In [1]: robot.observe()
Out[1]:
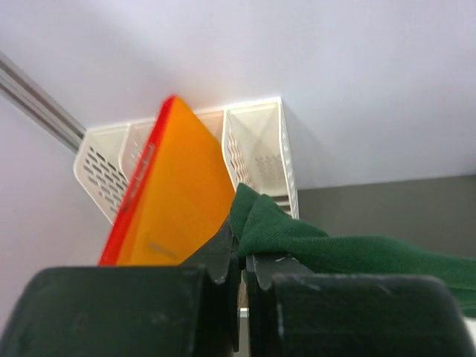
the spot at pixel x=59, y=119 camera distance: 43.9 cm
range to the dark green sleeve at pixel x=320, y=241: 11.5 cm
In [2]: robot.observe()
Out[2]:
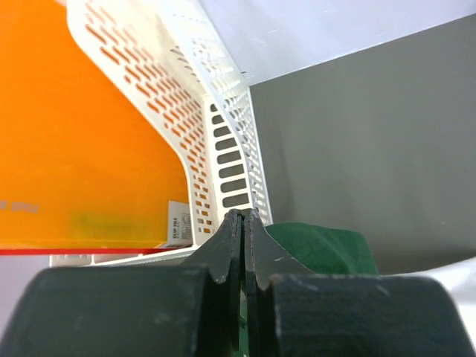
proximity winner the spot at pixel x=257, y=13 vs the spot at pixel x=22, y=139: the spot at pixel x=22, y=139
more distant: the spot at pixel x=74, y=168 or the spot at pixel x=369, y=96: the spot at pixel x=369, y=96
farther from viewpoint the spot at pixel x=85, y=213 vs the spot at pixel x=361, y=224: the spot at pixel x=361, y=224
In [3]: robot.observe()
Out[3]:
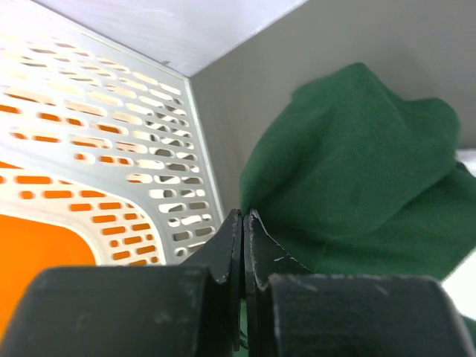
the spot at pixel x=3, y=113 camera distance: 15.5 cm
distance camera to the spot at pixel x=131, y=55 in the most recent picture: 25.5 cm
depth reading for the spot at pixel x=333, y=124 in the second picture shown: 42.6 cm
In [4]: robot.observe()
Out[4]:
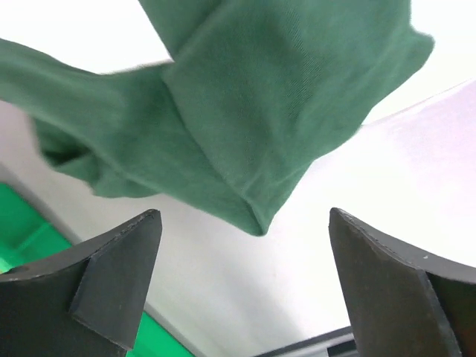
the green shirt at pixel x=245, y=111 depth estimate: 14.3 cm
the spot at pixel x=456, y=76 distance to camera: 17.9 cm
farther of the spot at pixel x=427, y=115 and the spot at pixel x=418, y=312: the spot at pixel x=427, y=115
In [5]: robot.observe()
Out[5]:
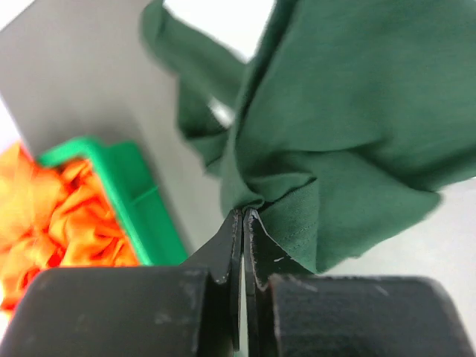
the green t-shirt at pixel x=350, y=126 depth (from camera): 19.8 cm
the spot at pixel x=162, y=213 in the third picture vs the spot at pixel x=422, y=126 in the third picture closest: the spot at pixel x=422, y=126 in the third picture
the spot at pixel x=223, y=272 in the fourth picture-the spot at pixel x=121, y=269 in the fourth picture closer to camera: the spot at pixel x=121, y=269 in the fourth picture
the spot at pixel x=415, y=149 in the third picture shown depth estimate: 18.5 cm
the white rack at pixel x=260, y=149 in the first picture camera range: 51.0 cm
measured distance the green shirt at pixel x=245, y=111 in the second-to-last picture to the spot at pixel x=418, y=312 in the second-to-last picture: 10.7 cm
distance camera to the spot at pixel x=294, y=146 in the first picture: 51.0 cm
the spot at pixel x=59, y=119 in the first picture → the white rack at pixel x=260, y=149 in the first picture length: 32.2 cm
